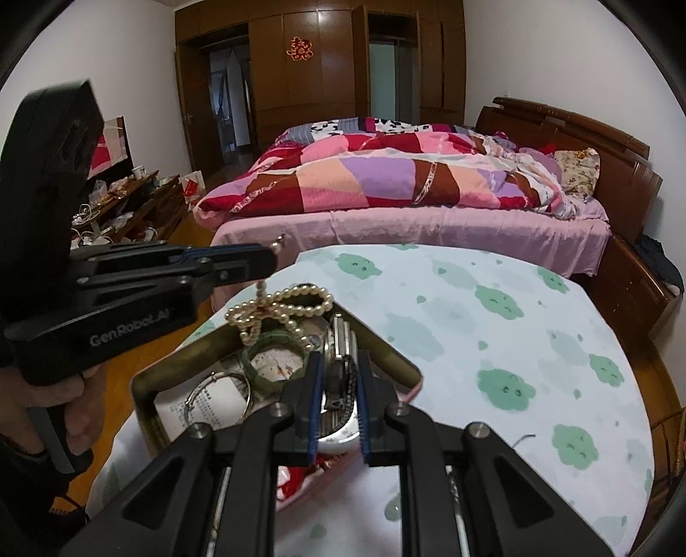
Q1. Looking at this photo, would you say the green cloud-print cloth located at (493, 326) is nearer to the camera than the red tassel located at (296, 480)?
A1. Nope.

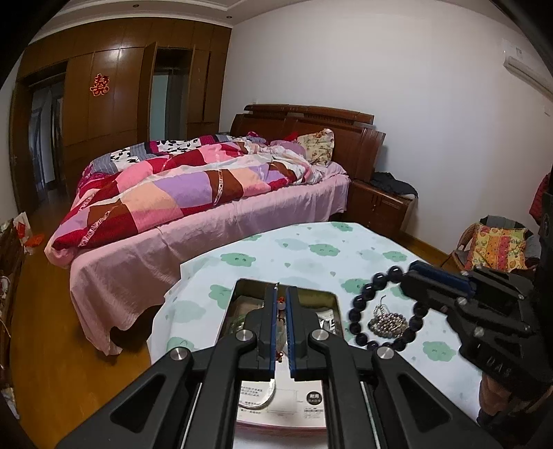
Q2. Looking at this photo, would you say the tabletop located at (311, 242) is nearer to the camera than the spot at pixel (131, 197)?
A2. Yep.

